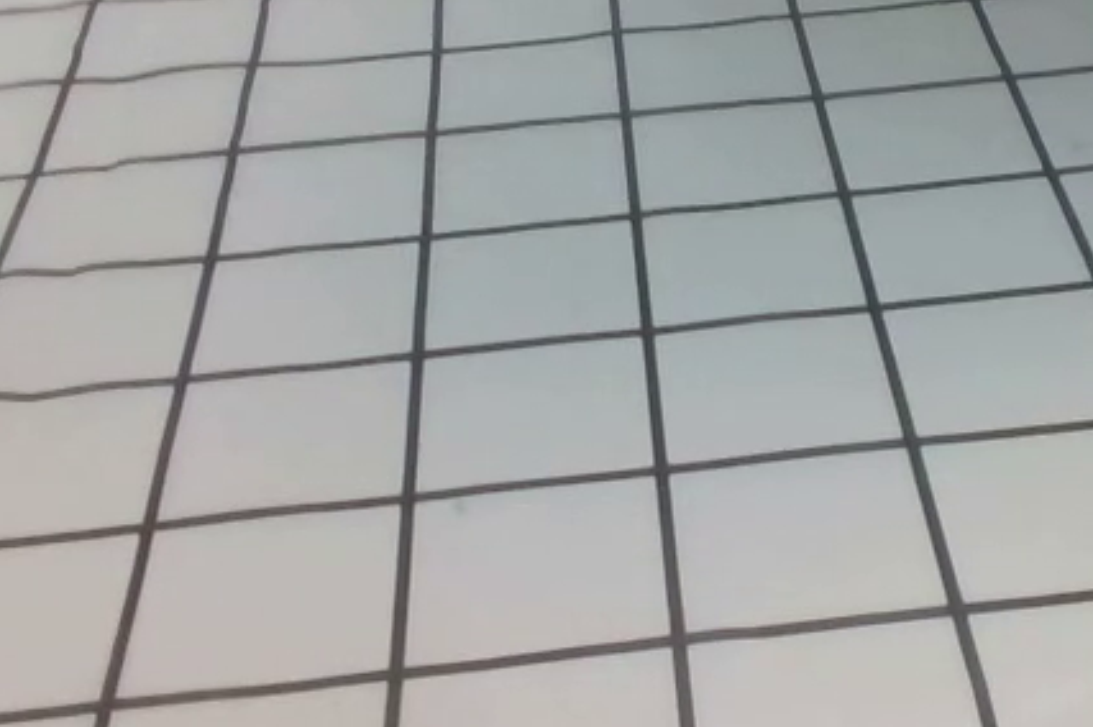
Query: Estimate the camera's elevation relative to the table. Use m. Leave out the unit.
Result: 0.226
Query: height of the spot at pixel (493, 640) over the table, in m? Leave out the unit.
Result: 0.000
